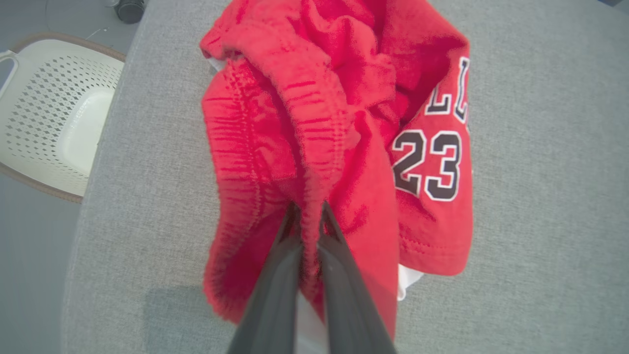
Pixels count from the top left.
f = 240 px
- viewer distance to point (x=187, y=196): 167 millimetres
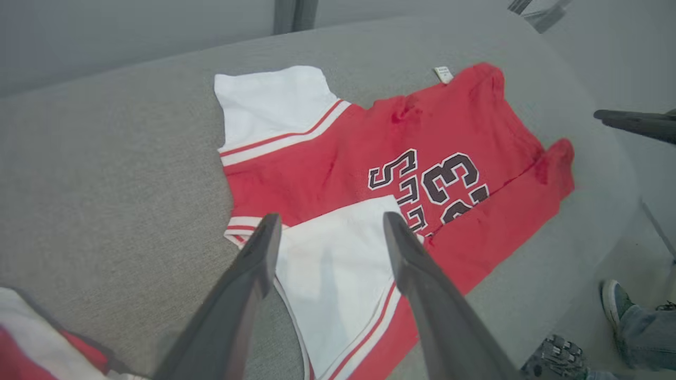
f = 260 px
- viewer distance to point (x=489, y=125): 335 millimetres
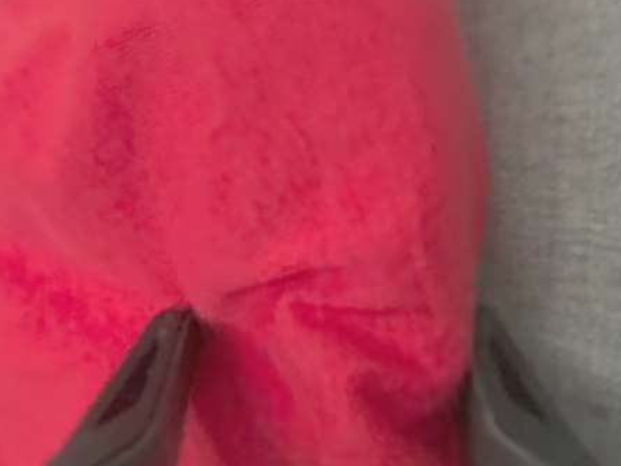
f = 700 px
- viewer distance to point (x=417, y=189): 81 millimetres
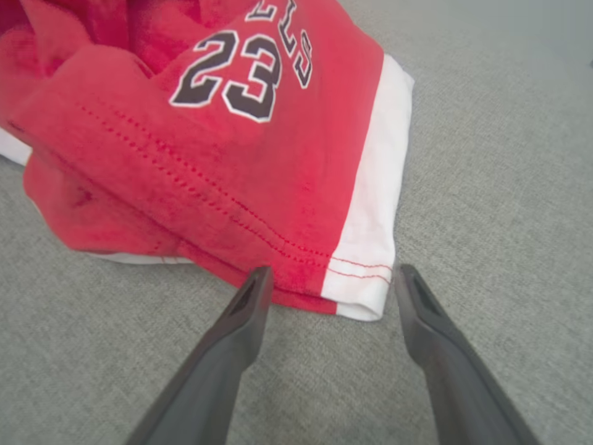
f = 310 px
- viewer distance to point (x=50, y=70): 109 millimetres
